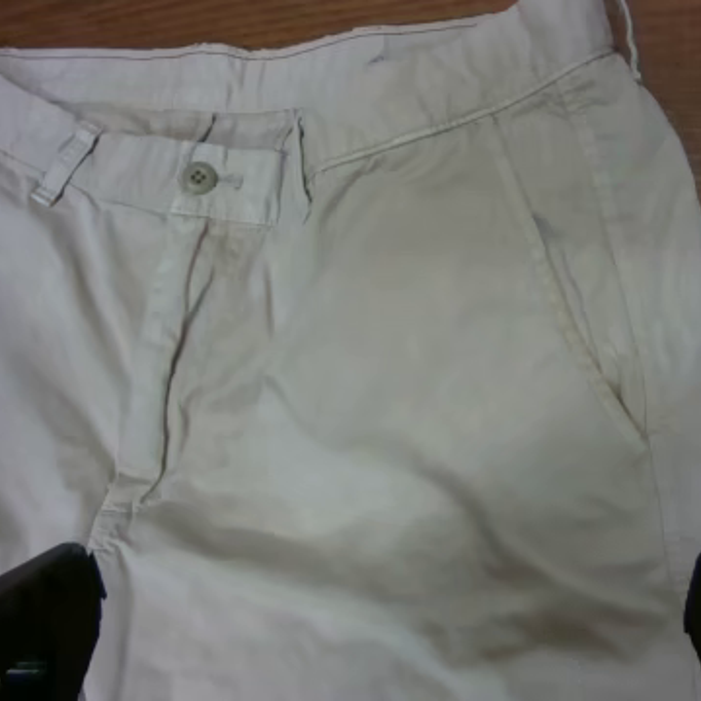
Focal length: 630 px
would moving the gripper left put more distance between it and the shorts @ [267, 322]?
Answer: Nope.
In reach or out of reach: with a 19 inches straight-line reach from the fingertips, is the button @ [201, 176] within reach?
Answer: Yep.
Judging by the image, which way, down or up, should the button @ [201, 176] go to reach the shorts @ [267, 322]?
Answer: Down.
